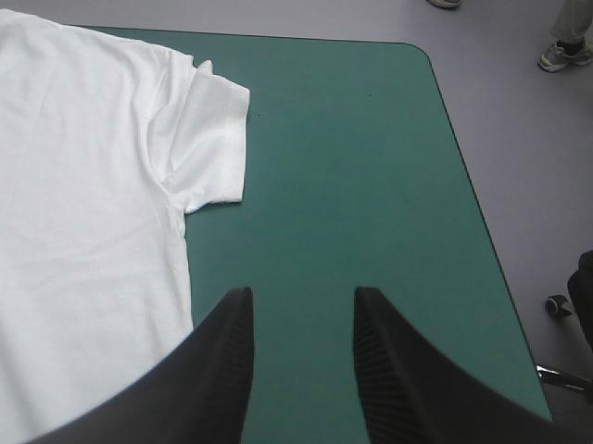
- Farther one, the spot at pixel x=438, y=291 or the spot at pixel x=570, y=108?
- I think the spot at pixel x=570, y=108.
